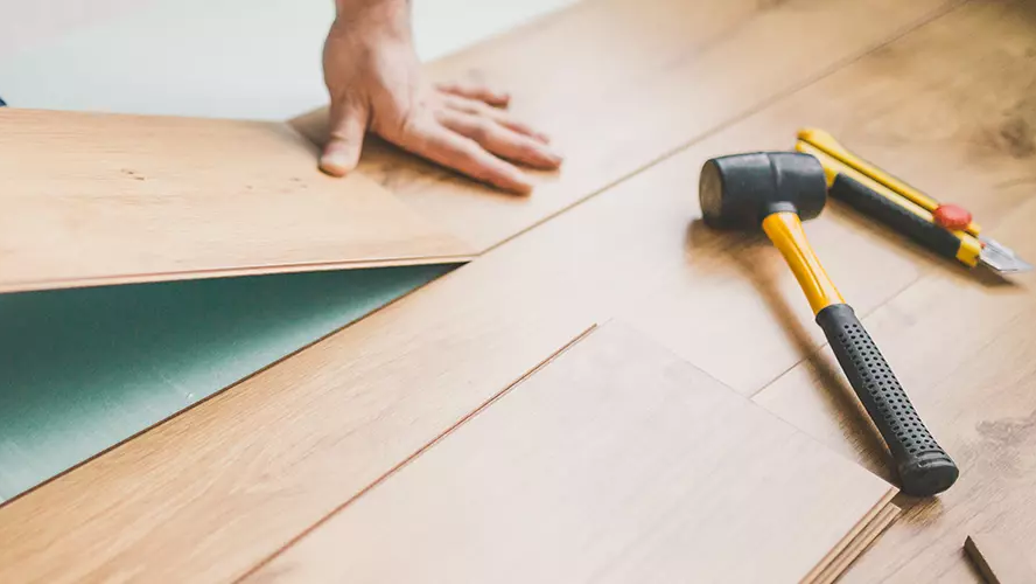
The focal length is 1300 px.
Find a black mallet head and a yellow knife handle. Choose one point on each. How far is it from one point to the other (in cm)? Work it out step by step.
Black mallet head: pixel (760, 188), depth ≈ 86.2 cm
Yellow knife handle: pixel (872, 171), depth ≈ 92.8 cm
Gap across the image ≈ 10.0 cm
Depth gap = 92.8 - 86.2 = 6.6 cm
Distance = √(gap across the image² + depth gap²) = √(10.0² + 6.6²) = 12.0 cm
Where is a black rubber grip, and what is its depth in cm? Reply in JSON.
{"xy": [888, 405], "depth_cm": 75.0}
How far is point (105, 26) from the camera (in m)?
1.104
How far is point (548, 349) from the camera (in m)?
0.802
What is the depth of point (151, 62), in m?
1.068
